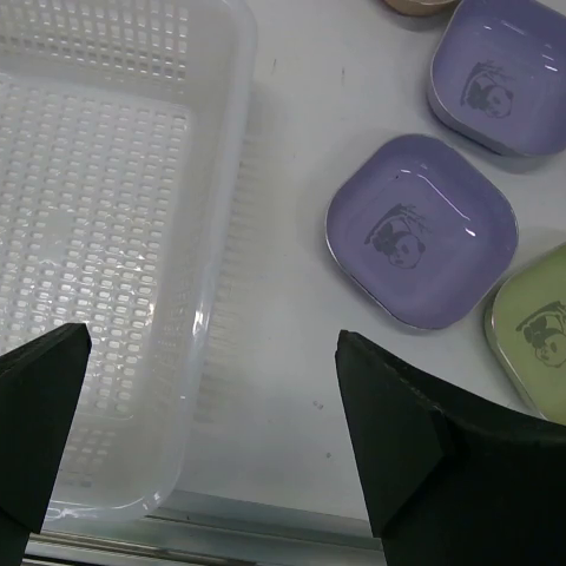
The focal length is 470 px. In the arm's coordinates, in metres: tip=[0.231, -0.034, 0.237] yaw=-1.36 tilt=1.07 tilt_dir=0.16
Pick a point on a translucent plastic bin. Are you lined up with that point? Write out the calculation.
Translucent plastic bin: pixel (45, 146)
Where the gripper would land if lowered vertically: (196, 354)
Gap right in the image ≈ -0.127 m
Gap up in the image ≈ 0.173 m
Image right, in the arm's axes = (cos(yaw), sin(yaw)) = (cos(-1.36), sin(-1.36)) = (0.209, -0.978)
Image up, in the arm's axes = (-sin(yaw), cos(yaw)) = (0.978, 0.209)
Move = gap right * image right + gap up * image up = -0.127 * (0.209, -0.978) + 0.173 * (0.978, 0.209) = (0.143, 0.160) m
Target = tip + move = (0.231, -0.034) + (0.143, 0.160) = (0.374, 0.126) m
Distance to move = sqrt(0.143^2 + 0.160^2) = 0.215 m
Lined up (within 0.02 m)? 0.215 >= 0.02, so no
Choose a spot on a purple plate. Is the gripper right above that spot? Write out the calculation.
Purple plate: pixel (422, 230)
Where the gripper would land if lowered vertically: (196, 354)
Gap right in the image ≈ 0.199 m
Gap up in the image ≈ 0.113 m
Image right, in the arm's axes = (cos(yaw), sin(yaw)) = (cos(-1.36), sin(-1.36)) = (0.209, -0.978)
Image up, in the arm's axes = (-sin(yaw), cos(yaw)) = (0.978, 0.209)
Move = gap right * image right + gap up * image up = 0.199 * (0.209, -0.978) + 0.113 * (0.978, 0.209) = (0.152, -0.171) m
Target = tip + move = (0.231, -0.034) + (0.152, -0.171) = (0.383, -0.205) m
Distance to move = sqrt(0.152^2 + (-0.171)^2) = 0.229 m
Lined up (within 0.02 m)? 0.229 >= 0.02, so no
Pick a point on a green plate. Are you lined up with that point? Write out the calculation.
Green plate: pixel (546, 317)
Where the gripper would land if lowered vertically: (196, 354)
Gap right in the image ≈ 0.308 m
Gap up in the image ≈ 0.038 m
Image right, in the arm's axes = (cos(yaw), sin(yaw)) = (cos(-1.36), sin(-1.36)) = (0.209, -0.978)
Image up, in the arm's axes = (-sin(yaw), cos(yaw)) = (0.978, 0.209)
Move = gap right * image right + gap up * image up = 0.308 * (0.209, -0.978) + 0.038 * (0.978, 0.209) = (0.102, -0.293) m
Target = tip + move = (0.231, -0.034) + (0.102, -0.293) = (0.333, -0.327) m
Distance to move = sqrt(0.102^2 + (-0.293)^2) = 0.310 m
Lined up (within 0.02 m)? 0.310 >= 0.02, so no
